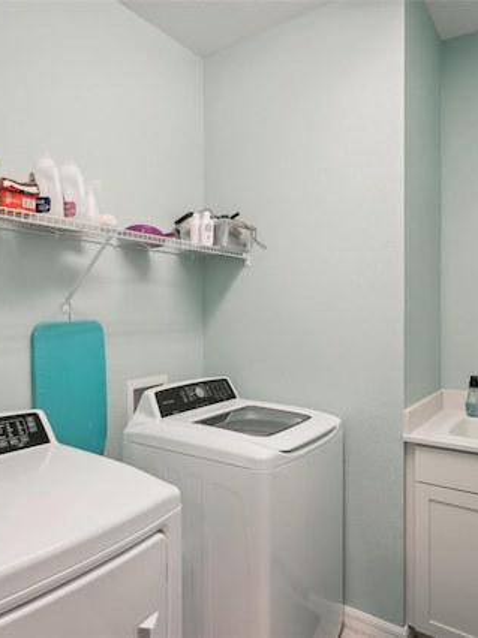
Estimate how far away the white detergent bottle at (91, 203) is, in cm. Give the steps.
Endpoints: (90, 180), (93, 221)
Physical span: about 15.7 cm
Span in pixels = sqrt((93 - 90)^2 + (221 - 180)^2) = 41 px
Focal length: about 450 px
Depth = focal length * physical span / span in pixels = 450 * 15.7 / 41 = 172.3 cm
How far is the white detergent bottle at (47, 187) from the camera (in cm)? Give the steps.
Endpoints: (43, 156), (53, 216)
Physical span: about 20.9 cm
Span in pixels = sqrt((53 - 43)^2 + (216 - 156)^2) = 61 px
Depth = focal length * physical span / span in pixels = 450 * 20.9 / 61 = 154.2 cm
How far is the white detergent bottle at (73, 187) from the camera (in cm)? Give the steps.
Endpoints: (71, 162), (76, 218)
Physical span: about 20.5 cm
Span in pixels = sqrt((76 - 71)^2 + (218 - 162)^2) = 56 px
Depth = focal length * physical span / span in pixels = 450 * 20.5 / 56 = 164.7 cm
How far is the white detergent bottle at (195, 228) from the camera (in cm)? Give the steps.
Endpoints: (195, 212), (195, 244)
Physical span: about 15.8 cm
Span in pixels = 244 - 212 = 32 px
Depth = focal length * physical span / span in pixels = 450 * 15.8 / 32 = 222.2 cm
